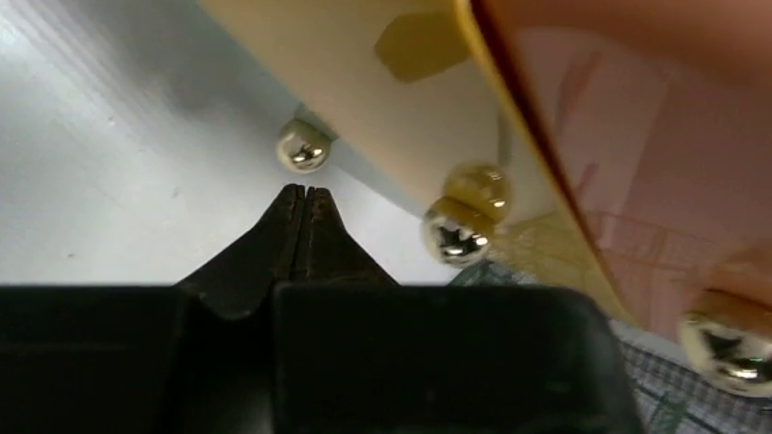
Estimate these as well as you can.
> Could you estimate how far the metal knob at pixel (301, 146) is from the fingertips of the gripper? Tell me briefly.
Right now, the metal knob at pixel (301, 146) is 69mm from the gripper tips.
